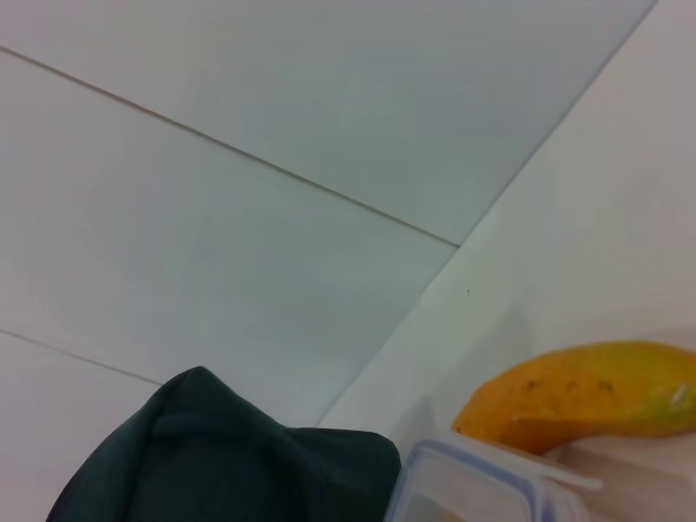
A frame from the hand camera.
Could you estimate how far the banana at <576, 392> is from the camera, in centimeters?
26.1 cm
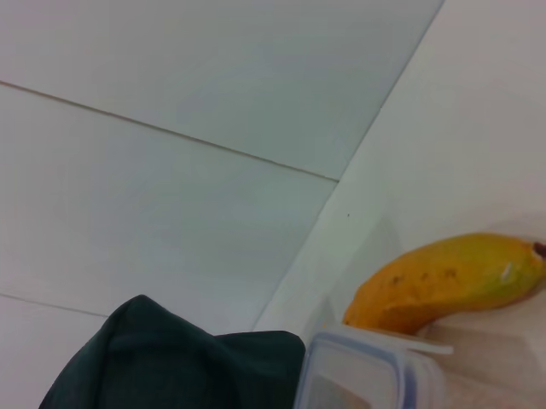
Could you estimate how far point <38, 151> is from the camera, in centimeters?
55.4 cm
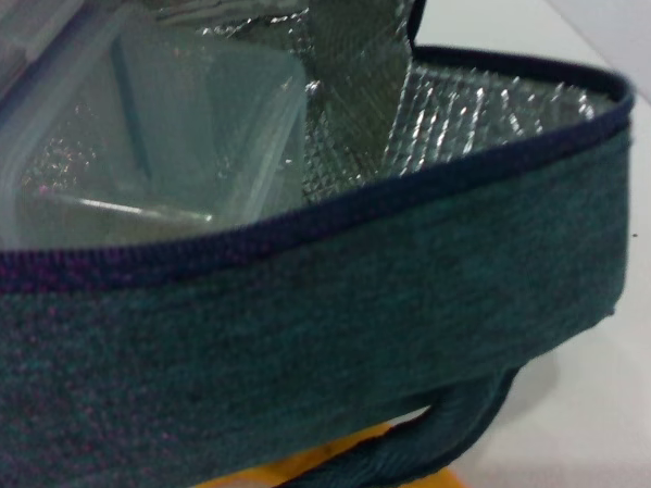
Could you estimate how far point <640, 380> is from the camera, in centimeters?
27.8 cm
